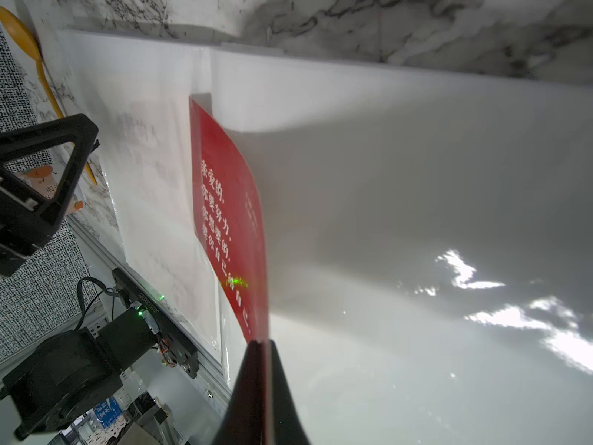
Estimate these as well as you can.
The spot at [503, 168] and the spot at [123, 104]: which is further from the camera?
The spot at [123, 104]
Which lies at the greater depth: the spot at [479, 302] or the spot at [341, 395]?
The spot at [341, 395]
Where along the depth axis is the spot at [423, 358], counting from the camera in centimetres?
11.1 cm
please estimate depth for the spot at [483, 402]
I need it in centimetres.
10.7 cm
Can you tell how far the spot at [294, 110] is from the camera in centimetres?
9.6 cm
